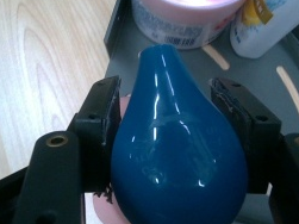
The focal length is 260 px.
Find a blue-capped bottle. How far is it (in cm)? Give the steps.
Location: (176, 145)
Endpoints: (116, 137), (237, 137)
Size in the image = 237 - 116 = 121 px
Actual size ≈ 3.5 cm
Depth = focal length · actual size / size in the image = 260 · 3.5 / 121 = 7.5 cm
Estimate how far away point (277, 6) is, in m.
0.160
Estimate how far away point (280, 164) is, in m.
0.071
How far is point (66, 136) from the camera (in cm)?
7.2
